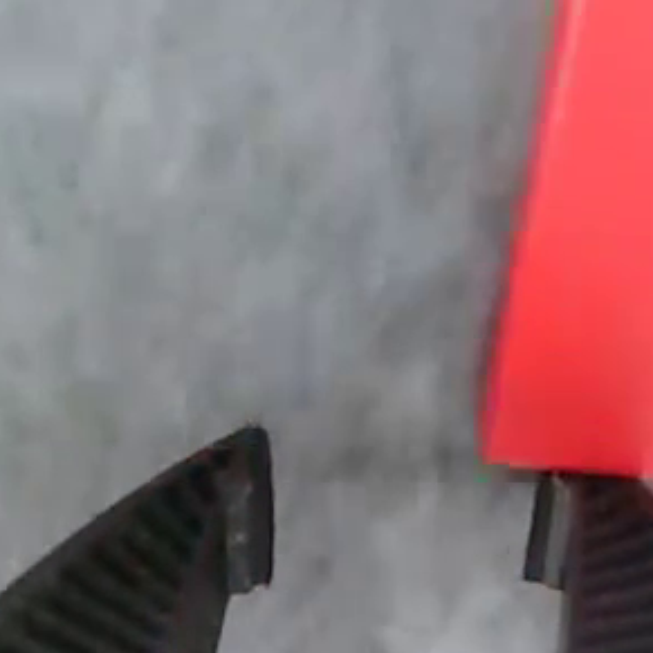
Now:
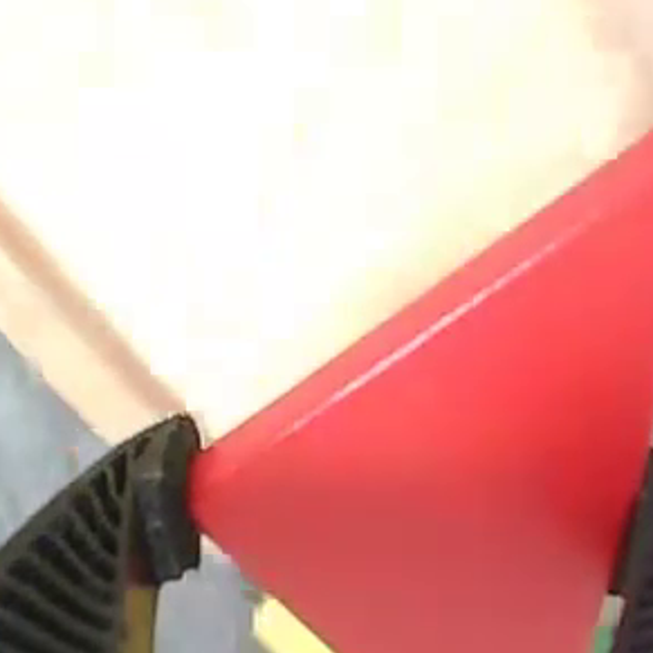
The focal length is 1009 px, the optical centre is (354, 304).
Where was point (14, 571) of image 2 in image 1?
on the gripper
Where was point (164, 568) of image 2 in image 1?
on the gripper
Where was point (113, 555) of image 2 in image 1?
on the gripper
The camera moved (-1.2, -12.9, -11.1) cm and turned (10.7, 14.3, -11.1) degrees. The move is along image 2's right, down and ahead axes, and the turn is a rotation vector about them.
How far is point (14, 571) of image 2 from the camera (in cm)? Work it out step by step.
Match in image 1: it moves with the camera, so can't triangulate
Depth by eye ≈ 9.6 cm
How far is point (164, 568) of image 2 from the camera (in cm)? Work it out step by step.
Match in image 1: it moves with the camera, so can't triangulate
Depth by eye ≈ 10.7 cm
